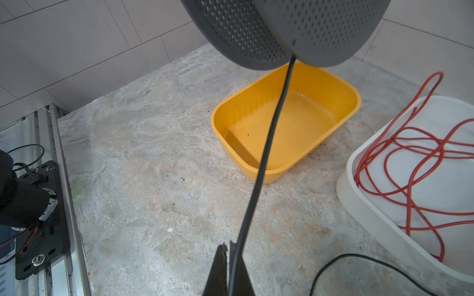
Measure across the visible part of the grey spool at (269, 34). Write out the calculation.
Real size ≈ 12.5 cm
Edges: (204, 34), (370, 34)
Size in the image = 370 - 204 = 166 px
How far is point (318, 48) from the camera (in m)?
0.11
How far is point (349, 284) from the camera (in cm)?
21.4
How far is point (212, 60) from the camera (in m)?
0.49
